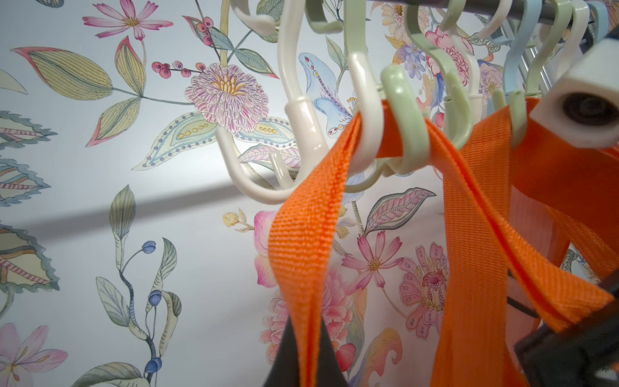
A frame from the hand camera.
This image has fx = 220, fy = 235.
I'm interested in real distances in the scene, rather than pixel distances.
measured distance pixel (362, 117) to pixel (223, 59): 29.1 centimetres.
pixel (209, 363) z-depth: 21.8 centimetres.
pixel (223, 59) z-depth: 29.8 centimetres.
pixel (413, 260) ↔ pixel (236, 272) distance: 26.2 centimetres.
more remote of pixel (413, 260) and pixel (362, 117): Pixel (413, 260).
